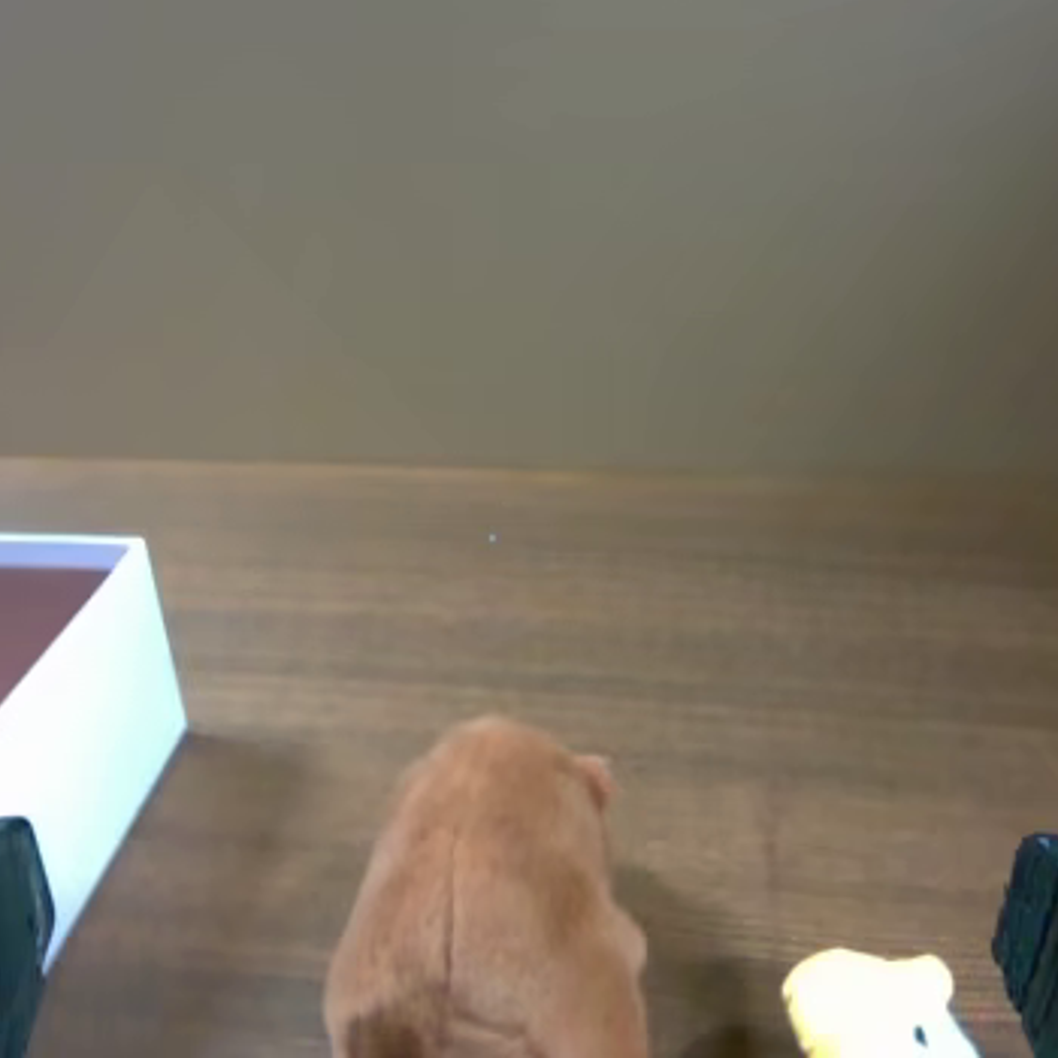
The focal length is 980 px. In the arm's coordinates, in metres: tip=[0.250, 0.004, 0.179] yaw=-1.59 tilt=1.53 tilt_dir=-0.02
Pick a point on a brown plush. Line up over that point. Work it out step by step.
Brown plush: at (485, 965)
Spot straight below the gripper: below the image
Gap right in the image ≈ -0.013 m
Gap up in the image ≈ 0.081 m
Image right, in the arm's axes = (cos(yaw), sin(yaw)) = (cos(-1.59), sin(-1.59)) = (-0.019, -1.000)
Image up, in the arm's axes = (-sin(yaw), cos(yaw)) = (1.000, -0.019)
Move = gap right · image right + gap up · image up = -0.013 · (-0.019, -1.000) + 0.081 · (1.000, -0.019) = (0.081, 0.011) m
Goal = tip + move = (0.250, 0.004) + (0.081, 0.011) = (0.331, 0.015) m
Length of the move = √(0.081² + 0.011²) = 0.082 m
Lined up to begin with (within 0.02 m)? 0.082 ≥ 0.02, so no
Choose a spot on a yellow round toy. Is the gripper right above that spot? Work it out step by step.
Yellow round toy: at (869, 1002)
Spot straight below the gripper: below the image
Gap right in the image ≈ 0.081 m
Gap up in the image ≈ 0.093 m
Image right, in the arm's axes = (cos(yaw), sin(yaw)) = (cos(-1.59), sin(-1.59)) = (-0.019, -1.000)
Image up, in the arm's axes = (-sin(yaw), cos(yaw)) = (1.000, -0.019)
Move = gap right · image right + gap up · image up = 0.081 · (-0.019, -1.000) + 0.093 · (1.000, -0.019) = (0.091, -0.083) m
Goal = tip + move = (0.250, 0.004) + (0.091, -0.083) = (0.341, -0.079) m
Length of the move = √(0.091² + (-0.083)²) = 0.123 m
Lined up (within 0.02 m)? 0.123 ≥ 0.02, so no
